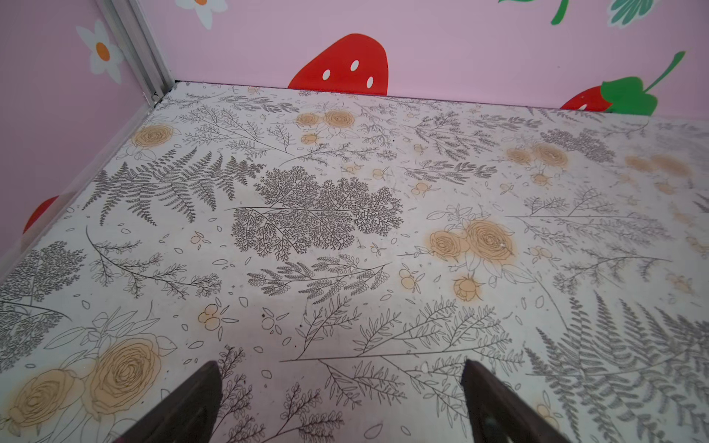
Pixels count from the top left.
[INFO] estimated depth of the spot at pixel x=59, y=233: 206 mm.
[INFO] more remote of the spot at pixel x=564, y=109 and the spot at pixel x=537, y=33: The spot at pixel x=564, y=109.
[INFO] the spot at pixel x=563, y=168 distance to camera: 288 mm.
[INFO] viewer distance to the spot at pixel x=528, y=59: 360 mm.
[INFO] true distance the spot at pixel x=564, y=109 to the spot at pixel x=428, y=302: 441 mm.
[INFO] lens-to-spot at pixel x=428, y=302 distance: 185 mm.
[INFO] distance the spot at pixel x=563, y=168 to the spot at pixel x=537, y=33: 191 mm.
